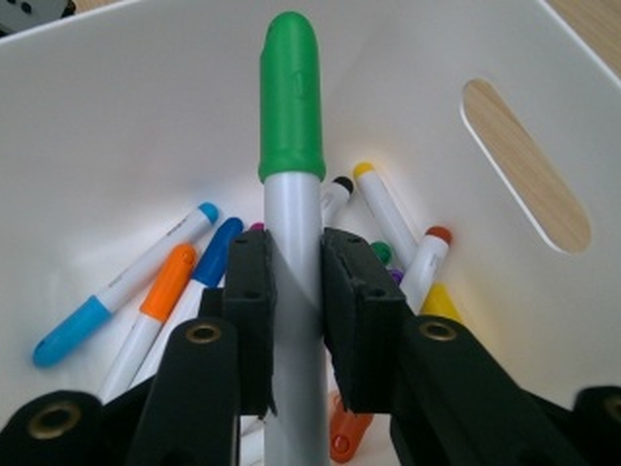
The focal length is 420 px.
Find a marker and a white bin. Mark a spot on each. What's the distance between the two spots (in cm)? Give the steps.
Marker: pixel (90, 315), depth ≈ 23.9 cm
White bin: pixel (39, 148), depth ≈ 19.7 cm
Difference across the image ≈ 8.7 cm
Depth difference = 23.9 - 19.7 = 4.2 cm
Total distance = √(difference across the image² + depth difference²) = √(8.7² + 4.2²) = 9.7 cm
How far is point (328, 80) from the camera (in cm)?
22.5
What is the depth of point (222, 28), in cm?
17.7
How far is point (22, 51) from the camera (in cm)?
15.6
